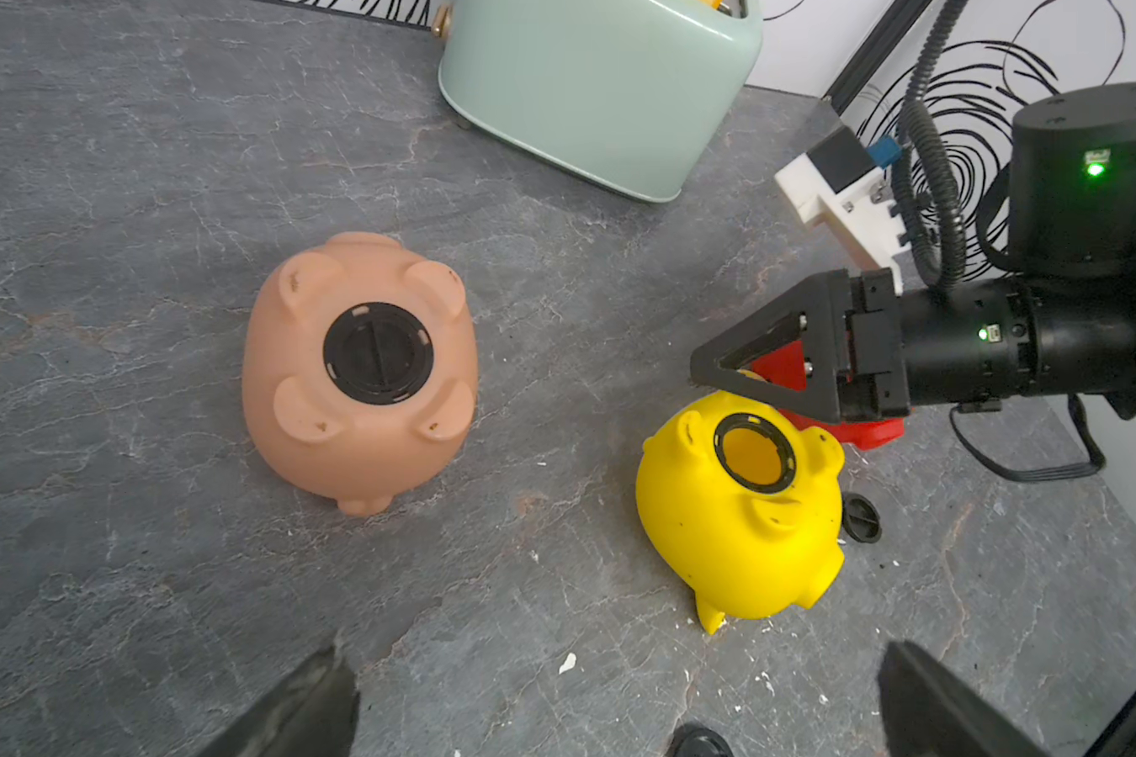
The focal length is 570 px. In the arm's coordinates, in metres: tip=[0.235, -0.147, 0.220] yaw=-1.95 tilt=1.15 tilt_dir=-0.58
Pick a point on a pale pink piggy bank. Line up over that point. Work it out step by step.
Pale pink piggy bank: pixel (358, 368)
Going straight down, the gripper lands at: (419, 748)
Offset right in the image: about -0.061 m
Offset up in the image: about 0.119 m
Image right, in the arm's axes = (cos(yaw), sin(yaw)) = (cos(-1.95), sin(-1.95)) = (-0.370, -0.929)
Image up, in the arm's axes = (-sin(yaw), cos(yaw)) = (0.929, -0.370)
Move = offset right * image right + offset up * image up = -0.061 * (-0.370, -0.929) + 0.119 * (0.929, -0.370) = (0.133, 0.013) m
New position = tip + move = (0.235, -0.147) + (0.133, 0.013) = (0.368, -0.134) m
Distance to move = sqrt(0.133^2 + 0.013^2) = 0.134 m
Lined up before the move (within 0.02 m)? 0.134 >= 0.02, so no
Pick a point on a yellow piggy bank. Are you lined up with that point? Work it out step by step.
Yellow piggy bank: pixel (741, 510)
Going straight down, the gripper lands at: (419, 748)
Offset right in the image: about 0.122 m
Offset up in the image: about 0.090 m
Image right, in the arm's axes = (cos(yaw), sin(yaw)) = (cos(-1.95), sin(-1.95)) = (-0.370, -0.929)
Image up, in the arm's axes = (-sin(yaw), cos(yaw)) = (0.929, -0.370)
Move = offset right * image right + offset up * image up = 0.122 * (-0.370, -0.929) + 0.090 * (0.929, -0.370) = (0.038, -0.147) m
New position = tip + move = (0.235, -0.147) + (0.038, -0.147) = (0.273, -0.294) m
Distance to move = sqrt(0.038^2 + (-0.147)^2) = 0.152 m
Lined up (within 0.02 m)? 0.152 >= 0.02, so no
